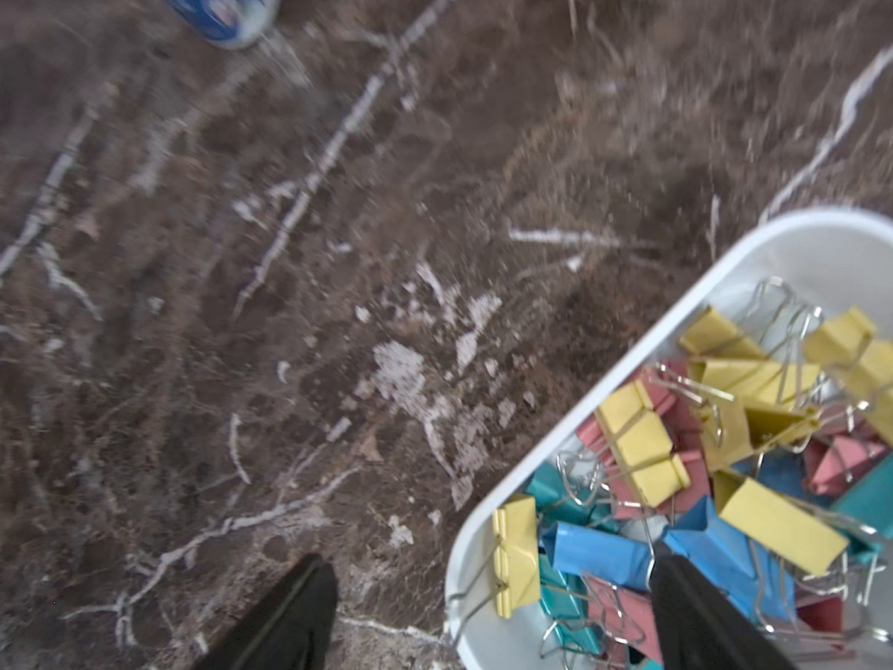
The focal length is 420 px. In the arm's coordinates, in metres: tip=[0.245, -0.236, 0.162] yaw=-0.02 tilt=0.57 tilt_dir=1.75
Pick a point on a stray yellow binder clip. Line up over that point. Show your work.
Stray yellow binder clip: pixel (714, 336)
Where the gripper would land: (518, 483)
Offset right in the image: about 0.099 m
Offset up in the image: about 0.061 m
Image right, in the arm's axes = (cos(yaw), sin(yaw)) = (cos(-0.02), sin(-0.02)) = (1.000, -0.020)
Image up, in the arm's axes = (-sin(yaw), cos(yaw)) = (0.020, 1.000)
Move = offset right * image right + offset up * image up = 0.099 * (1.000, -0.020) + 0.061 * (0.020, 1.000) = (0.100, 0.059) m
Goal = tip + move = (0.245, -0.236) + (0.100, 0.059) = (0.345, -0.177) m
Distance to move = sqrt(0.100^2 + 0.059^2) = 0.116 m
Lined up before moving (within 0.02 m)? 0.116 >= 0.02, so no
